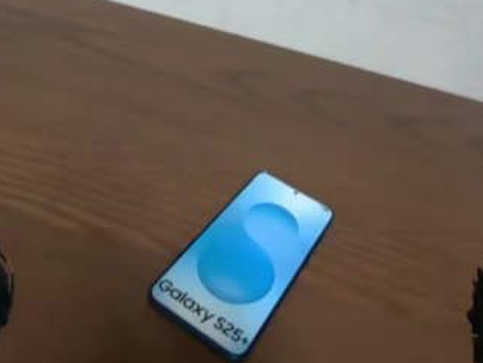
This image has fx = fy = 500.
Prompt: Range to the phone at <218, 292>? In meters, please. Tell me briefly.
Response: The phone at <218, 292> has a depth from the camera of 0.327 m.

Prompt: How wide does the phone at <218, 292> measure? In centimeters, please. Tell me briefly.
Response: From the image, the width of the phone at <218, 292> is estimated at 7.3 cm.

